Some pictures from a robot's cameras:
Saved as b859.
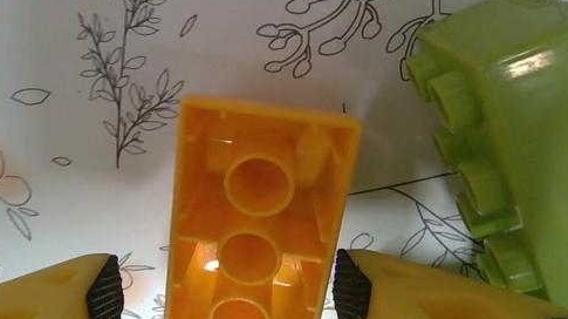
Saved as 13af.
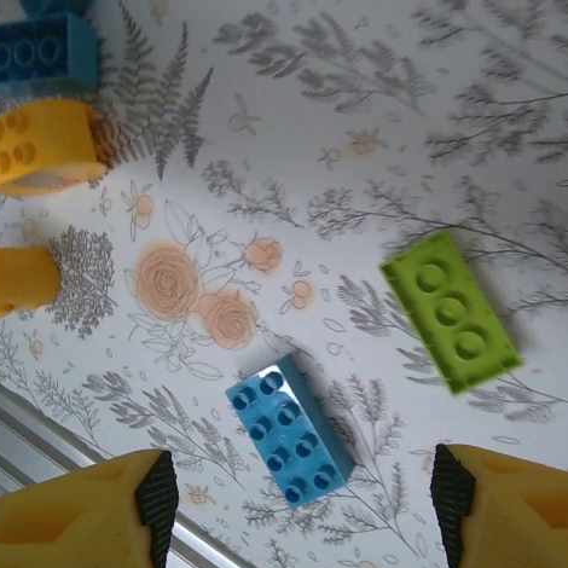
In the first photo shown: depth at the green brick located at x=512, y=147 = 66 millimeters
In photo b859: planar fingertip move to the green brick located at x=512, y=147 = 41 millimeters to the right and 37 millimeters up
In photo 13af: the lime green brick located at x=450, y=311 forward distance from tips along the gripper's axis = 105 millimeters
